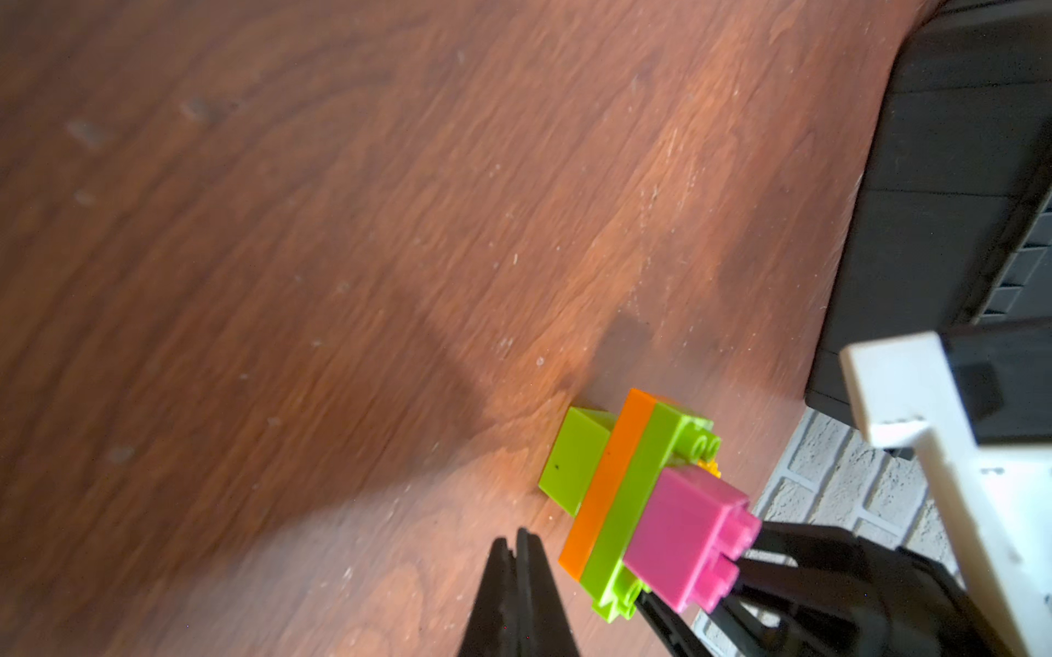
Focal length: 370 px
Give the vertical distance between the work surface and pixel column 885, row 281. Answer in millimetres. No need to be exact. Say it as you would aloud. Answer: thirty-eight millimetres
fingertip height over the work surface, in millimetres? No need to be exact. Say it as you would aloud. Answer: twenty-seven millimetres
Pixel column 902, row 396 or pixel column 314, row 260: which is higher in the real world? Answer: pixel column 902, row 396
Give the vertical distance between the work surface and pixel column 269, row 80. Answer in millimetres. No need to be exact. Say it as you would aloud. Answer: zero millimetres
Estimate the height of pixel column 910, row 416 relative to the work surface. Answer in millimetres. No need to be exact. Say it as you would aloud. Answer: eighty-one millimetres
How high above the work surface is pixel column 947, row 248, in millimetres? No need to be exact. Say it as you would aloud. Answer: sixty-five millimetres
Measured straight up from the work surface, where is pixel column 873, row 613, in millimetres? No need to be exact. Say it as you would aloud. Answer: ninety-four millimetres
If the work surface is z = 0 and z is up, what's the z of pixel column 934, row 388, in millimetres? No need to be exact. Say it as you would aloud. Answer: eighty-four millimetres
